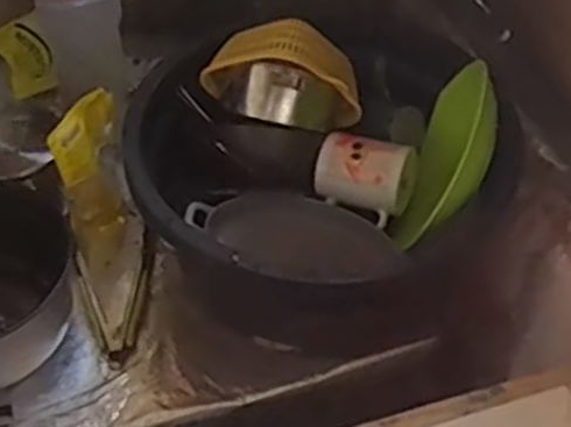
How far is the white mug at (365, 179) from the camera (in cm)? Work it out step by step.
Opposite edges: (315, 163), (414, 184)
Actual size: about 11.6 cm
Apparent size = sqrt((414 - 315)^2 + (184 - 163)^2) = 101 px
Focal length: about 860 px
Depth = focal length * actual size / apparent size = 860 * 11.6 / 101 = 98.8 cm
